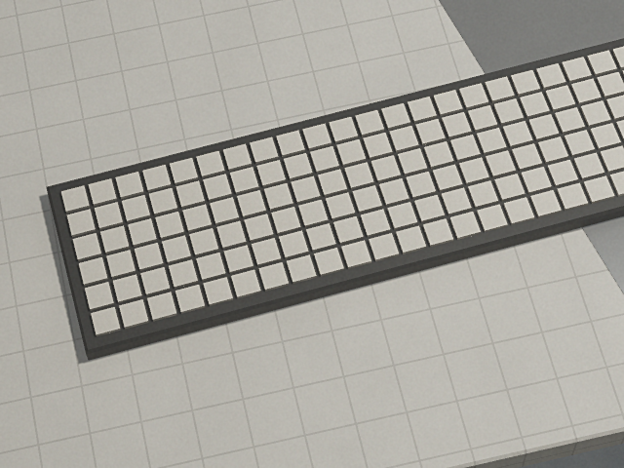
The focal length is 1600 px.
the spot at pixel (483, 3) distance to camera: 118 cm
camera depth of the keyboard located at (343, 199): 108 cm
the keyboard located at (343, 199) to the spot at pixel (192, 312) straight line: 13 cm
